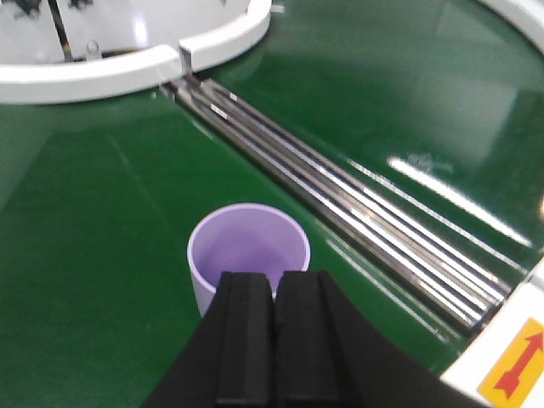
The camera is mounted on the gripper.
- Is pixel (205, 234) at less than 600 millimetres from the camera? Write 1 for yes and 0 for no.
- 1
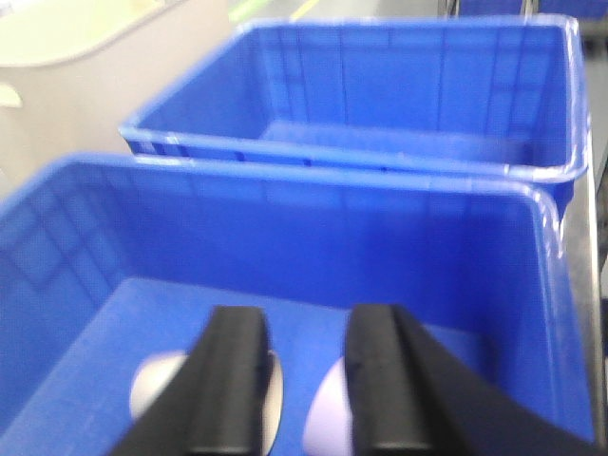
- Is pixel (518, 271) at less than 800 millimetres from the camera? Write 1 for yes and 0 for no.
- 1
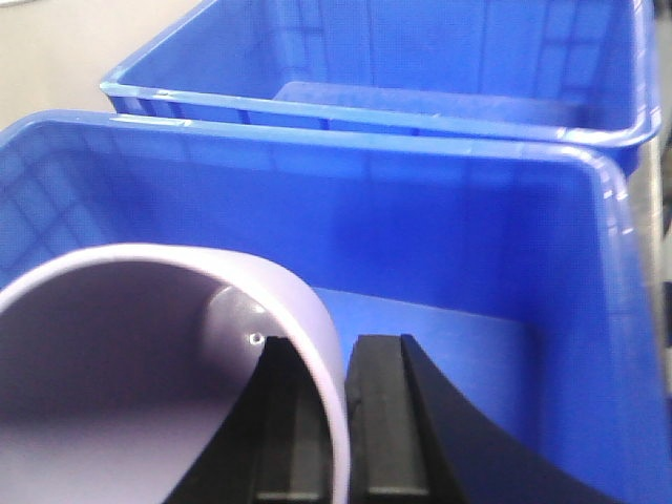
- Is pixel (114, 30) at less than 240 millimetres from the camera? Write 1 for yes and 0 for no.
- 0
